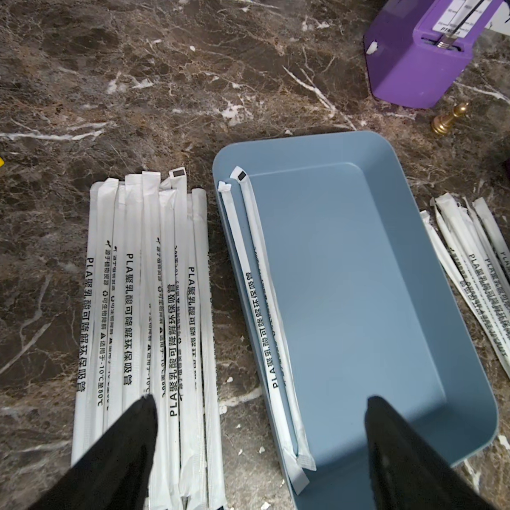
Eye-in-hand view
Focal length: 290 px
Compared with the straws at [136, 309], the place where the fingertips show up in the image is lower.
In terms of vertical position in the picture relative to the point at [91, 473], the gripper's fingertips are further up.
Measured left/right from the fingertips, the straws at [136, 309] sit 9.1 cm left.
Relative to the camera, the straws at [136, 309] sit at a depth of 22.1 cm.
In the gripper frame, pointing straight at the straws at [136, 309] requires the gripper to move down.
